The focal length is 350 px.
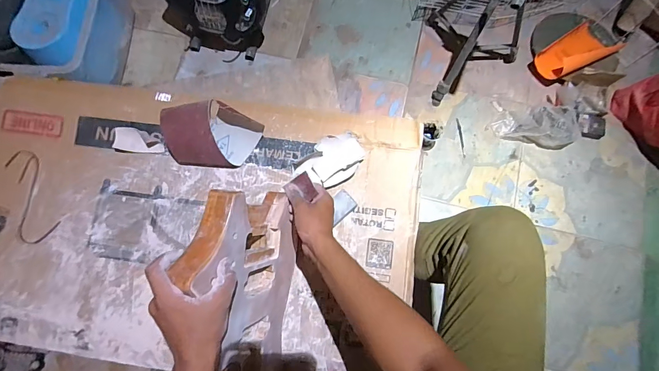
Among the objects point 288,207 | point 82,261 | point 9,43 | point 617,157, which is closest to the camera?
point 288,207

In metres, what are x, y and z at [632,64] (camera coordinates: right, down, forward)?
(1.012, -0.404, 1.187)

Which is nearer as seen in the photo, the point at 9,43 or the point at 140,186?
the point at 140,186

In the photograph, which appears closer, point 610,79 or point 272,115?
point 272,115

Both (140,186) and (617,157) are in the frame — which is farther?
(617,157)

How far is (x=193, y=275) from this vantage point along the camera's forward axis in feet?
1.357

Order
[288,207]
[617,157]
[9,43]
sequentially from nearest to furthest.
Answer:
[288,207]
[9,43]
[617,157]

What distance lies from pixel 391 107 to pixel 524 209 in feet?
1.738

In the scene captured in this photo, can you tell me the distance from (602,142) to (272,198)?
1.100 metres

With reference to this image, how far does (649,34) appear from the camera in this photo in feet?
3.686

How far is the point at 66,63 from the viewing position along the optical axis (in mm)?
1001

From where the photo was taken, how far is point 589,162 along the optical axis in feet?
3.673

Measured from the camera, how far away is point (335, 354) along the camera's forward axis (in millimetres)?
634

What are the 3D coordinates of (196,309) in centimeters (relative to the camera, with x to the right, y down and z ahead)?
(-15.4, 14.4, 41.2)

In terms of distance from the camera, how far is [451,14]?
124.1cm

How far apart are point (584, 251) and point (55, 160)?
1.397m

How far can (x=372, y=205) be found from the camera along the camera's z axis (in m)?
0.688

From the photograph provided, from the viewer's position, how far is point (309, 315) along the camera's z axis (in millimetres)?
656

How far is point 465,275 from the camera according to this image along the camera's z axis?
0.516 meters

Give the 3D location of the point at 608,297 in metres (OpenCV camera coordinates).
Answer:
(0.793, 0.317, 1.009)

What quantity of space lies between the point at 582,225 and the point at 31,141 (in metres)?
1.449

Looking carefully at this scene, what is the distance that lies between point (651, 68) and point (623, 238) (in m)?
0.613

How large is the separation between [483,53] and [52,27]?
132.1cm
